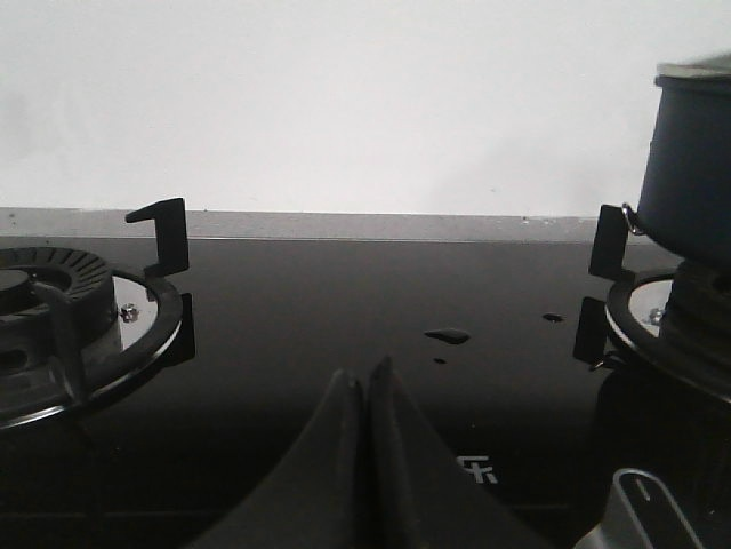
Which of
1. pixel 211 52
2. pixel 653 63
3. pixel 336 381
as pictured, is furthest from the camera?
pixel 653 63

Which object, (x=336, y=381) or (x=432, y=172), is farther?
(x=432, y=172)

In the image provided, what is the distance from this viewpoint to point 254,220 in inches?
21.27

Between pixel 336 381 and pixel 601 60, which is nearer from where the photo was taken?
pixel 336 381

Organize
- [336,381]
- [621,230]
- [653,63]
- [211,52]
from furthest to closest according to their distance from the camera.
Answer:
[653,63] → [211,52] → [621,230] → [336,381]

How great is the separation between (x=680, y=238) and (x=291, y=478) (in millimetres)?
285

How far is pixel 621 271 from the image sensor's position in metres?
0.387

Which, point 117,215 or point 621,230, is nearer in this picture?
point 621,230

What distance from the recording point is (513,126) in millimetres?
555

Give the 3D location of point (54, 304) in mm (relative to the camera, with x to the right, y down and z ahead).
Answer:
(-133, 24, 240)

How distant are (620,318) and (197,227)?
0.360m

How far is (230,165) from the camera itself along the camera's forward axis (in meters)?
0.546

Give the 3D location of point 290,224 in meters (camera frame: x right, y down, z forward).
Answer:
(-0.072, -0.023, 0.529)

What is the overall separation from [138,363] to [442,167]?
36.5 cm

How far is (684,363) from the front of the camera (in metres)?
0.297

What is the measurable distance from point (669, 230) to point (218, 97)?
0.394 m

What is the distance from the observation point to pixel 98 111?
0.518m

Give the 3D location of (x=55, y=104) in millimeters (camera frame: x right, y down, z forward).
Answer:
(-283, -131, 513)

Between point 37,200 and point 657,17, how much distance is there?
614mm

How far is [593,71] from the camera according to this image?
0.542 m

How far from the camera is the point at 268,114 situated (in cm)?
53.1

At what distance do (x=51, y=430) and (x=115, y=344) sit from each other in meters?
0.061

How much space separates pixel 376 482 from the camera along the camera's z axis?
80 mm
